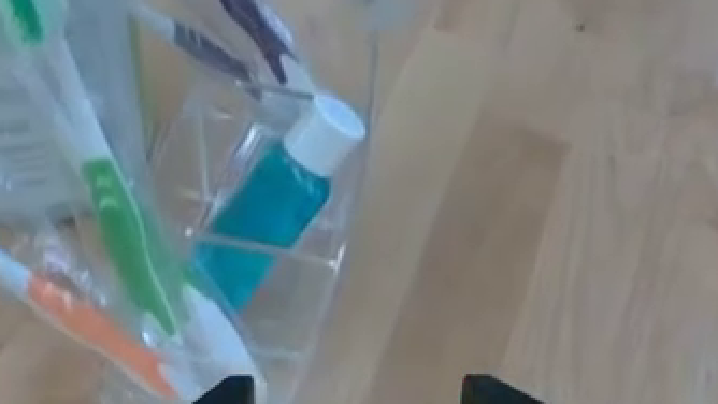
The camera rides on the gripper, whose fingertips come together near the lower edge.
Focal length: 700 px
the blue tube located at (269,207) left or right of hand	Left.
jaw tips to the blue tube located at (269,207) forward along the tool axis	15 cm.
